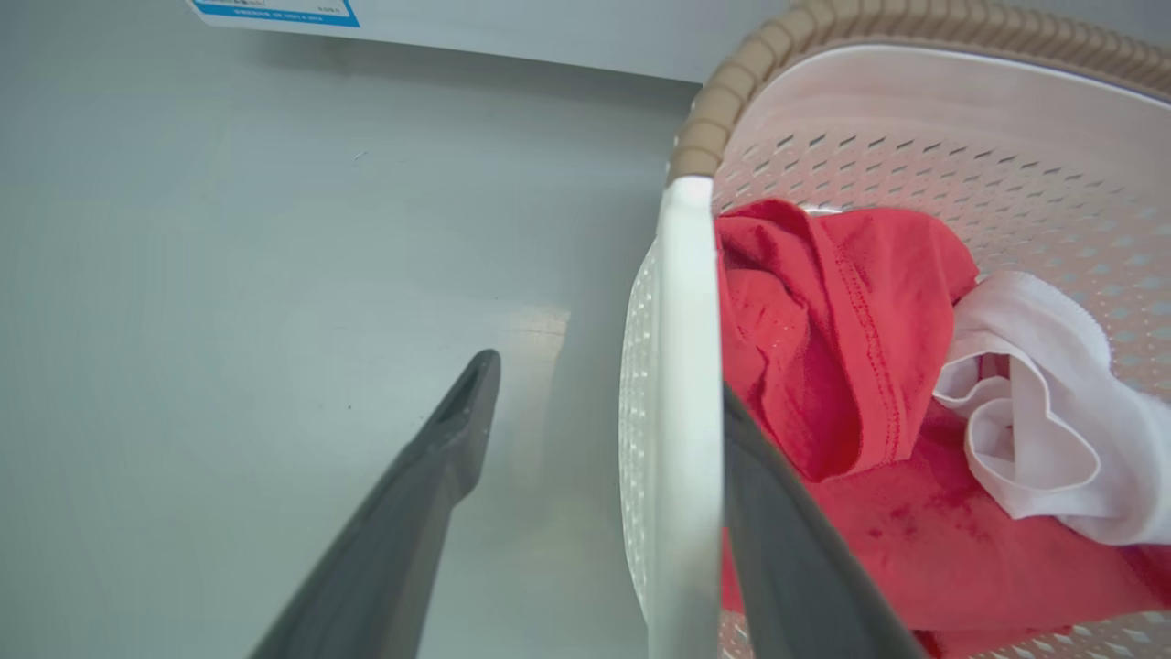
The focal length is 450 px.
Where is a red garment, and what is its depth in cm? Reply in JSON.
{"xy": [843, 285], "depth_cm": 17.3}
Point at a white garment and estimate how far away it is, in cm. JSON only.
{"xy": [1067, 440], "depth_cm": 16.7}
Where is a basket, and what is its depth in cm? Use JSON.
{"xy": [973, 113], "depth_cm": 14.6}
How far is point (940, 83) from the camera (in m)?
0.134
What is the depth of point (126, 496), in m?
0.199
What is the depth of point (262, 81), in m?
0.236
